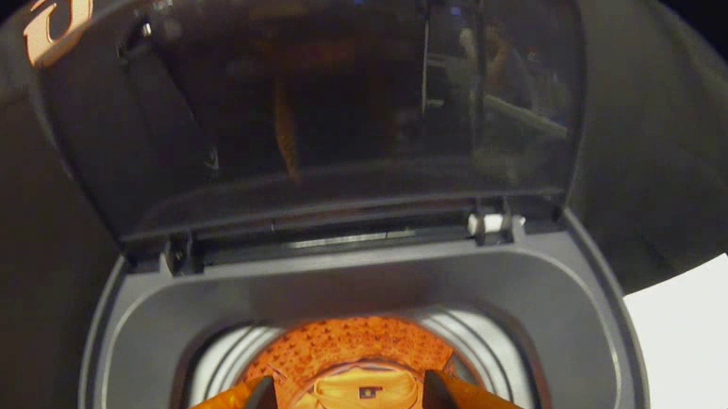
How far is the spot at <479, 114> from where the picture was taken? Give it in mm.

about 208 mm

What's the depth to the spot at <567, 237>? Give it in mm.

about 251 mm

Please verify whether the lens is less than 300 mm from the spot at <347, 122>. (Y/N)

Y

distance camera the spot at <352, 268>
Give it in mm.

about 203 mm

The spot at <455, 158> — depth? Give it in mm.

about 227 mm

